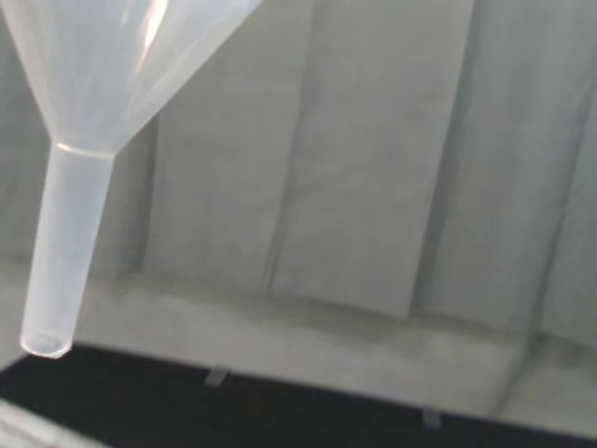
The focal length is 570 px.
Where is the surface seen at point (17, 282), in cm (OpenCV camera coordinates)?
(-55.2, 11.2, 112.0)

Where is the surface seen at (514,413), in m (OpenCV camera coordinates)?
(0.387, 0.344, 1.045)

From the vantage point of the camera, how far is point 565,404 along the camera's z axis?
3.365 feet

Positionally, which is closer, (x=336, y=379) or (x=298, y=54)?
(x=298, y=54)

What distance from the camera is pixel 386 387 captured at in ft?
3.545

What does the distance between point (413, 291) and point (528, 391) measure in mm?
289

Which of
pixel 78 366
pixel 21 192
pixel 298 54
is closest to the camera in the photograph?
pixel 78 366

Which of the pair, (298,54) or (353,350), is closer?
(298,54)

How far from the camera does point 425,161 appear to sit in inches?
36.06

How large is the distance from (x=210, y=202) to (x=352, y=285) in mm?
282

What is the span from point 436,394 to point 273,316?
13.16 inches

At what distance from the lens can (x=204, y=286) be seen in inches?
43.49

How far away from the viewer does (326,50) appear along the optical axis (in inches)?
36.03

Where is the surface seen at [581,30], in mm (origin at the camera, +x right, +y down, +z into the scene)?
(429, -298, 879)

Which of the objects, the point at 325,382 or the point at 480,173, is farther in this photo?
the point at 325,382

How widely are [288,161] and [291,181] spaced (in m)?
0.033

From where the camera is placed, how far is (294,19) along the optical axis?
912 millimetres

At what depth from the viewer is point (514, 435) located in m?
0.609

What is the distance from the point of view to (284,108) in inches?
36.78

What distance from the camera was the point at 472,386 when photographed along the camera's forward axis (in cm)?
104.9

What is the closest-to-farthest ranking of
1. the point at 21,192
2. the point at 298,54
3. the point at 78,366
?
the point at 78,366
the point at 298,54
the point at 21,192

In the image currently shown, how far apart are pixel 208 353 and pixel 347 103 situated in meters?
0.566

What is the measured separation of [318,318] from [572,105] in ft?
1.846
